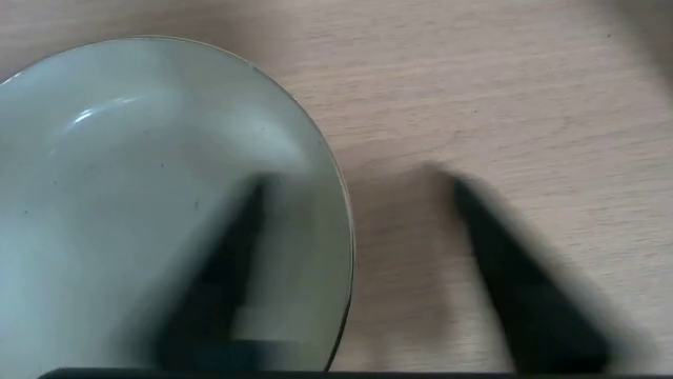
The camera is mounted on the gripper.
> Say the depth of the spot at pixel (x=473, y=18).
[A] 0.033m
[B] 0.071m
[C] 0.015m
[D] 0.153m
D
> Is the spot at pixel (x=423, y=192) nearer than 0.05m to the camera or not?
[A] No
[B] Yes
A
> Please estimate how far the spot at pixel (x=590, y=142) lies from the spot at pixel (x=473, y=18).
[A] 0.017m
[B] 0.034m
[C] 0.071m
C
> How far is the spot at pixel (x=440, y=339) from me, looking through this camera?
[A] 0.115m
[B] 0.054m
A
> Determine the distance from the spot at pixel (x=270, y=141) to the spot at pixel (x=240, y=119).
0.015m
